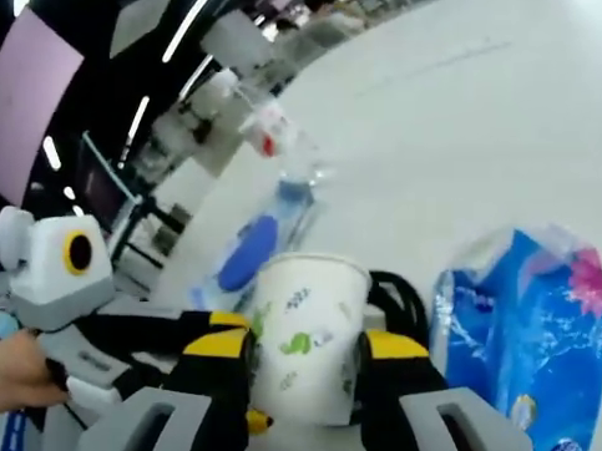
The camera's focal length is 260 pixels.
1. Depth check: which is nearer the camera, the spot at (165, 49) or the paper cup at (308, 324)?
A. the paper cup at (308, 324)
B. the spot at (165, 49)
A
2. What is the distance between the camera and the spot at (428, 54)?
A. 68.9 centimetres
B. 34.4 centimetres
B
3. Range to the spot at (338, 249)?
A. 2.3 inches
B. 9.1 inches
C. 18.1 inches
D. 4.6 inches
B
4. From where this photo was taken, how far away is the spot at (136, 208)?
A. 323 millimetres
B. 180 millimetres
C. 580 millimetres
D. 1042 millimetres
C
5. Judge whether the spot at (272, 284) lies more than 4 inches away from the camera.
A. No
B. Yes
B
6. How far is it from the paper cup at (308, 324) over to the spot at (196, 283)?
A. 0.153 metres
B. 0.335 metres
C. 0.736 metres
B
